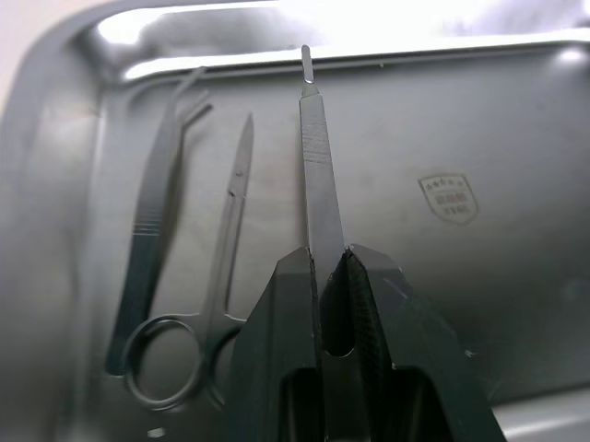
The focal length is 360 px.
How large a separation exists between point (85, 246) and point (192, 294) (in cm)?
3.8

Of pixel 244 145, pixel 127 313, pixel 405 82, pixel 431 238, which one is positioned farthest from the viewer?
pixel 405 82

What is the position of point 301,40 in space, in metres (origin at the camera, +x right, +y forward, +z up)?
(0.003, 0.174, 0.086)

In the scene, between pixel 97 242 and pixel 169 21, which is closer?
pixel 97 242

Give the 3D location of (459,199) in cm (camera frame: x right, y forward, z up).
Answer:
(6.5, 14.4, 0.8)

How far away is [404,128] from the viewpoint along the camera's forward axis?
6.38 inches

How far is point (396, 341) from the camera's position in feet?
0.201

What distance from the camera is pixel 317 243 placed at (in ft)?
0.330

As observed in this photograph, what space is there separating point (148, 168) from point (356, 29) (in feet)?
0.379

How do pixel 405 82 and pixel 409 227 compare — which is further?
pixel 405 82

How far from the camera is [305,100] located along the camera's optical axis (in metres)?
0.143

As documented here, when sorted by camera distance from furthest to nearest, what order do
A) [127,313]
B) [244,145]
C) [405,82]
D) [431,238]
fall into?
1. [405,82]
2. [244,145]
3. [431,238]
4. [127,313]

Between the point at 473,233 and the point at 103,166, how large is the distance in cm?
14.0

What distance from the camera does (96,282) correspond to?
11.3 centimetres

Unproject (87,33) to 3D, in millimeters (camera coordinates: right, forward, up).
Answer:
(-91, 156, 81)

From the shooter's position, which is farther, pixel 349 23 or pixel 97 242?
pixel 349 23

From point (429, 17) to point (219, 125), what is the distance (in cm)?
11.3

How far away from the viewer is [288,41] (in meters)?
0.173

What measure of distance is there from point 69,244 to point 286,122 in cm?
9.6

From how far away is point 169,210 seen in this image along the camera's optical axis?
0.136 meters

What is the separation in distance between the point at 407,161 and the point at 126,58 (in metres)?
0.128

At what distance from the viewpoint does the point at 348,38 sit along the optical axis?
175 millimetres

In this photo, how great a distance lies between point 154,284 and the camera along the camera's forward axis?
0.119m
